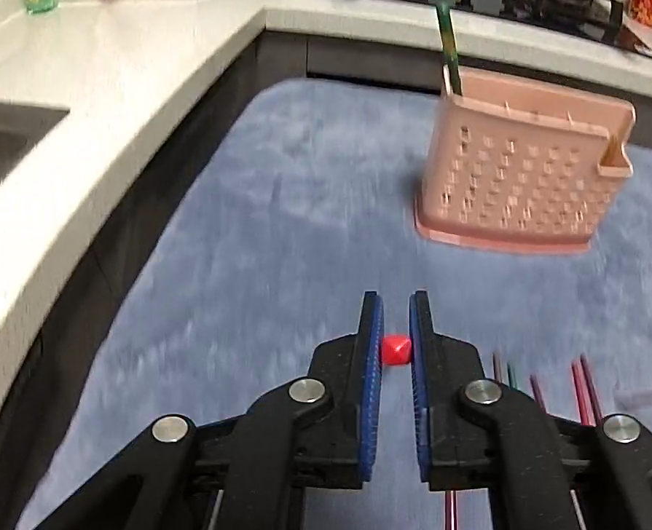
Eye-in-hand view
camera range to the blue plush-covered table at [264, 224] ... 41.1 cm
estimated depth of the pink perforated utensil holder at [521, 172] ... 34.0 cm
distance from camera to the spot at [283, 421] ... 7.4 cm
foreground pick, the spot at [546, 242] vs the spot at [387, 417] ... The spot at [387, 417]
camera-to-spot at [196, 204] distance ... 42.6 cm
